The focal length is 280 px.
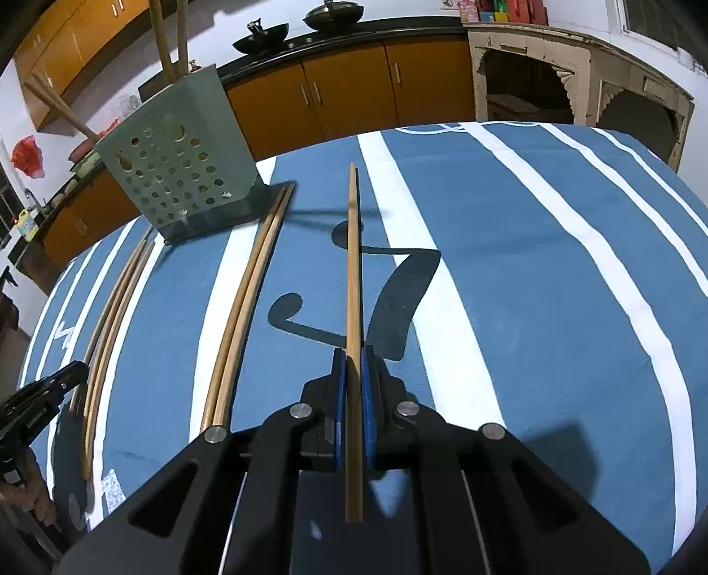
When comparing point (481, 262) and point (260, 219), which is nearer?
point (481, 262)

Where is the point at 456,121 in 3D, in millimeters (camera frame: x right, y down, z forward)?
(541, -875, 1201)

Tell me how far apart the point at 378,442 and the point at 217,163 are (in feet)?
0.73

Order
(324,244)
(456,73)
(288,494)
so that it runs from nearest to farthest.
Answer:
(288,494)
(324,244)
(456,73)

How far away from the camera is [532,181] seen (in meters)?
0.20

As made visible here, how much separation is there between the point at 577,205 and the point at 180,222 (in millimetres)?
370

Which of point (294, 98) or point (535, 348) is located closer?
point (535, 348)

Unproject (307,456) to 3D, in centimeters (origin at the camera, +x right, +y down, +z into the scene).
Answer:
(-1.2, 4.4, 6.2)

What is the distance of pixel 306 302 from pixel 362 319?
0.123 ft

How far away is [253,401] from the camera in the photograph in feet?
0.43

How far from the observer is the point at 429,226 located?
0.602ft

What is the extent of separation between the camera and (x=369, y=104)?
112.3cm

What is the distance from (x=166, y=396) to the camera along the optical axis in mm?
140

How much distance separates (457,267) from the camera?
6.18 inches

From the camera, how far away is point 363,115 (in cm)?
116.5

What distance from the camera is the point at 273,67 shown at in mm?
918

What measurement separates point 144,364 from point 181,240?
146 mm

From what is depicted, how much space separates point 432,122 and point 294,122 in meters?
0.70

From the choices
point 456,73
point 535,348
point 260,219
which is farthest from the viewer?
point 456,73

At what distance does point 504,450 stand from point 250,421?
0.384ft

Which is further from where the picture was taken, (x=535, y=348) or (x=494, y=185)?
(x=494, y=185)

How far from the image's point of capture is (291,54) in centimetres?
88.4

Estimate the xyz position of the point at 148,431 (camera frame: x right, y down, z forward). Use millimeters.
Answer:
(-134, 94, 125)
